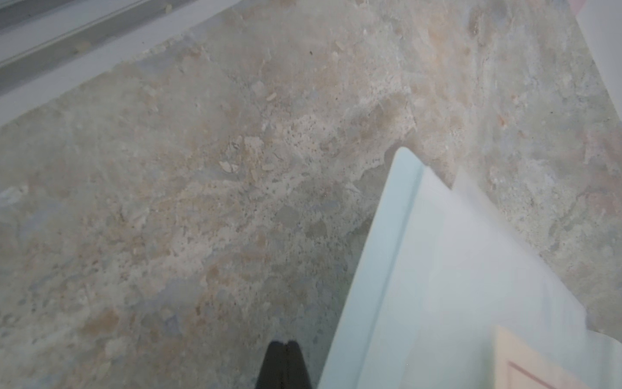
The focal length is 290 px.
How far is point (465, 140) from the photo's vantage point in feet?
0.681

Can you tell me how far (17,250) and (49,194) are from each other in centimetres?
1.9

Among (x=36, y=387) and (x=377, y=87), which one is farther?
(x=377, y=87)

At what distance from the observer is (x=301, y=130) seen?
0.466 ft

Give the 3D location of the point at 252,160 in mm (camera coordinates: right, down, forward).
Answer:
(-27, -14, 128)

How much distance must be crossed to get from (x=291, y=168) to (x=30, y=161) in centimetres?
9.7

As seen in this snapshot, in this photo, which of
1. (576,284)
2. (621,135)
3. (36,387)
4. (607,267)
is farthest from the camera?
(621,135)

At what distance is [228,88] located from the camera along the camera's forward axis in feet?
0.411

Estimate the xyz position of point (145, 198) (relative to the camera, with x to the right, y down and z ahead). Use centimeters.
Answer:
(-6.3, 0.1, 10.5)

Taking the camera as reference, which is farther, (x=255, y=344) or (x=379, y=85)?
(x=379, y=85)

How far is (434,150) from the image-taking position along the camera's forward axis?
19.0 cm

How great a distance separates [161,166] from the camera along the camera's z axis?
10.8 centimetres

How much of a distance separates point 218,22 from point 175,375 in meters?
0.138

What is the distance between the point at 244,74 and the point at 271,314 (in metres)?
0.101

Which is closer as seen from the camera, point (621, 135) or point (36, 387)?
point (36, 387)

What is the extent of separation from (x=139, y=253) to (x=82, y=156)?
38 millimetres

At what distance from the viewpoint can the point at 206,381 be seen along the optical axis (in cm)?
10.9

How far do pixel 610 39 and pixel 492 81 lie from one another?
238mm

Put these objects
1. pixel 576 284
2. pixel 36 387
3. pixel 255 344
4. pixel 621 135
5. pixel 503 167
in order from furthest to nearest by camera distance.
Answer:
pixel 621 135
pixel 576 284
pixel 503 167
pixel 255 344
pixel 36 387

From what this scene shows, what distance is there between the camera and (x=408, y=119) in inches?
7.14

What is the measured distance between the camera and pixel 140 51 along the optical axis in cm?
10.9

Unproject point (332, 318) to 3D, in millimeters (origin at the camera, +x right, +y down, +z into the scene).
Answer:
(9, 55, 140)

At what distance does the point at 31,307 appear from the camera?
8.5cm
